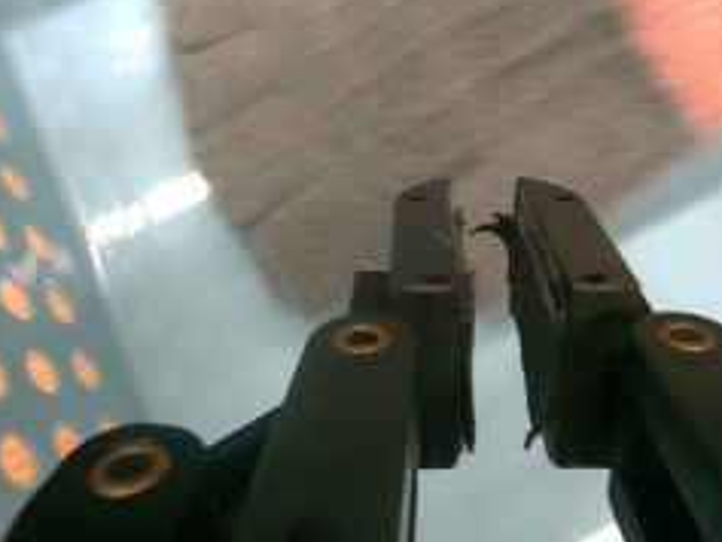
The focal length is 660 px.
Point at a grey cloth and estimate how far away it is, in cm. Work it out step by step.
Location: (403, 56)
Edge pixels: (196, 156), (617, 4)
Apparent size = √((617 - 196)² + (156 - 4)²) = 448 px
Actual size ≈ 11.4 cm
Depth = focal length × actual size / apparent size = 660 × 11.4 / 448 = 16.8 cm
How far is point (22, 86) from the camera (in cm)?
17.1
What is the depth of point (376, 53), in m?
0.174
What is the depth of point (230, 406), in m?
0.159
